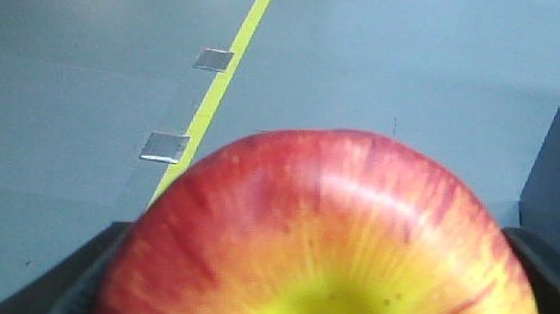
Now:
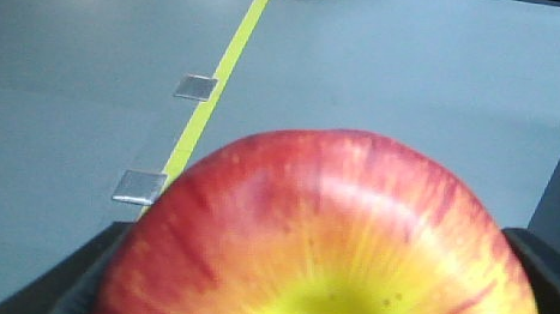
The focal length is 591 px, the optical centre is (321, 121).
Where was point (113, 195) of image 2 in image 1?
[141, 155]
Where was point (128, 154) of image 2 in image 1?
[153, 119]
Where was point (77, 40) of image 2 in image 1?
[99, 17]
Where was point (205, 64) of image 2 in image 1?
[221, 38]
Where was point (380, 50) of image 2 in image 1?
[387, 27]
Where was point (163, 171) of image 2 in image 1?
[186, 134]
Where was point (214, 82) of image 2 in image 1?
[230, 54]
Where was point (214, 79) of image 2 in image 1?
[230, 52]
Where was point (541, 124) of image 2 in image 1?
[540, 93]
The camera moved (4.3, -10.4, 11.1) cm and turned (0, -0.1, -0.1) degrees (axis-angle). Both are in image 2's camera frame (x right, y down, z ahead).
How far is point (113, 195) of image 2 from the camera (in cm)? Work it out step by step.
Same point in image 1: (141, 155)
Lens distortion: small
Without the rotation = (141, 155) rotated by (0, 0.1, 0.1) degrees = (142, 155)
Parallax in y = 155 - 195 = -40 px
Pixels from centre = 155 - 121 = 34 px
Depth = (focal length · move down - pixels from centre · move ahead) / parallax = (591 · (-10.4) - 34 · 11.1) / (-40) = (-6146.4 - 377.4) / (-40) = -6523.8 / (-40) = 163.1 cm
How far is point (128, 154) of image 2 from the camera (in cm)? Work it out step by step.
Same point in image 1: (153, 119)
Lens distortion: small
Without the rotation = (153, 119) rotated by (0, 0.1, 0.1) degrees = (154, 119)
Parallax in y = 119 - 154 = -35 px
Pixels from centre = 119 - 121 = -2 px
Depth = (focal length · move down - pixels from centre · move ahead) / parallax = (591 · (-10.4) - (-2) · 11.1) / (-35) = (-6146.4 - (-22.2)) / (-35) = -6124.2 / (-35) = 175.0 cm
